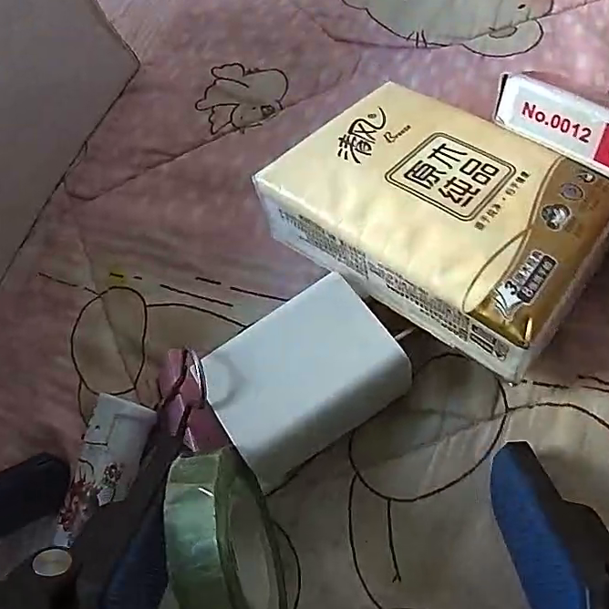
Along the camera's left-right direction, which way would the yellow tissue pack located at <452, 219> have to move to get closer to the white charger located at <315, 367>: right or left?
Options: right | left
left
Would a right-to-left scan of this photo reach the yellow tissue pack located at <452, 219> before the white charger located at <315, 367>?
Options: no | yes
yes
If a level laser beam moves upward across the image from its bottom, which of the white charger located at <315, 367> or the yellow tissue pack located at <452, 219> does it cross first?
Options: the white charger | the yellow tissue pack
the white charger
